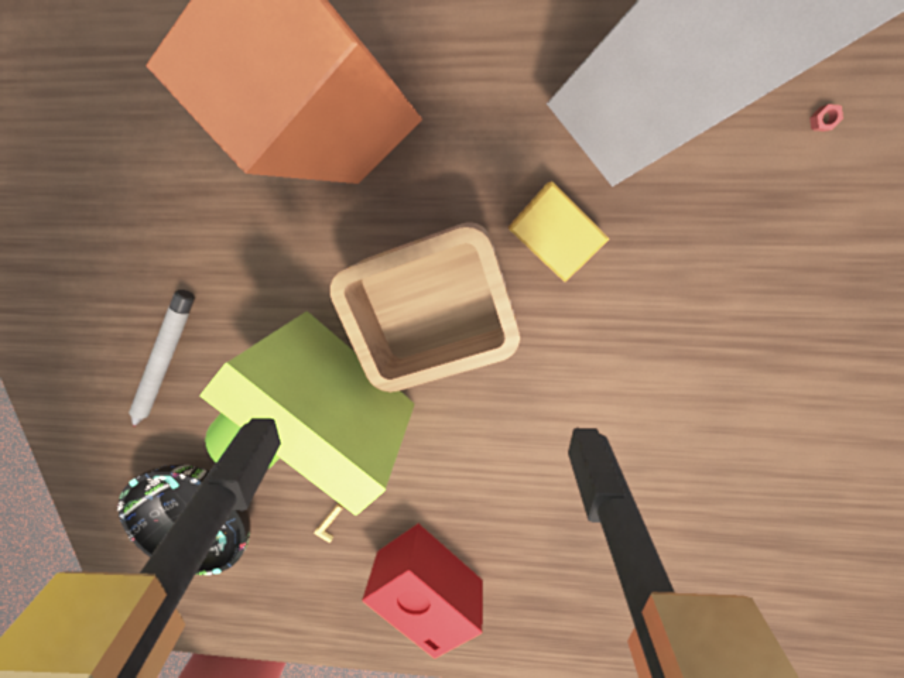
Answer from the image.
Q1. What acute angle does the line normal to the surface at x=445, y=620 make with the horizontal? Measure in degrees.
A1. 90 degrees.

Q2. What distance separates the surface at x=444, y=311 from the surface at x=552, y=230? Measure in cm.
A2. 7.2 centimetres.

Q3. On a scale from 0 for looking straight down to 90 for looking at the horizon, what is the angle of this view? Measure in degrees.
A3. 20 degrees.

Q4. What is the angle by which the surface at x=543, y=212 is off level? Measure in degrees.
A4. 0 degrees.

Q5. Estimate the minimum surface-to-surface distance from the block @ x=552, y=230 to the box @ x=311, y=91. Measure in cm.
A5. 6.7 centimetres.

